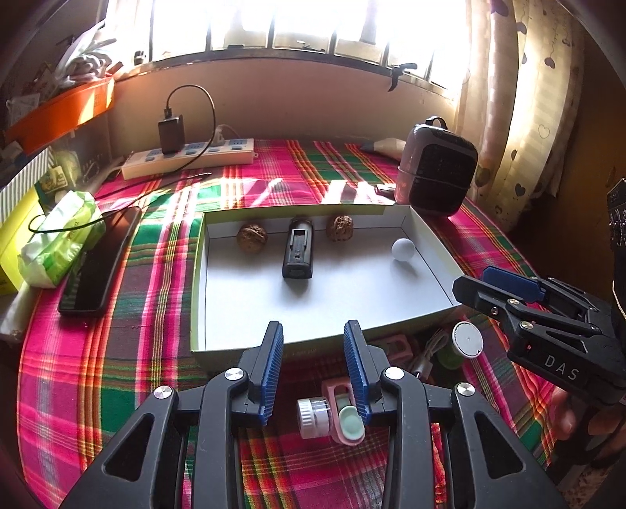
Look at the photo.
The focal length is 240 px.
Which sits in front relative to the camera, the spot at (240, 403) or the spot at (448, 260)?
The spot at (240, 403)
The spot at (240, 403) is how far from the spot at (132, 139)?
62.1 cm
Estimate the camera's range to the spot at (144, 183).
31.6 cm
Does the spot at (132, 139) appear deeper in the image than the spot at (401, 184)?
Yes
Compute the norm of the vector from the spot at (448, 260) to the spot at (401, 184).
14.0 cm
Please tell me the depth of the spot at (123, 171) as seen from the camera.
31.2 cm
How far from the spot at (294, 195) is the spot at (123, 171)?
32.7 cm
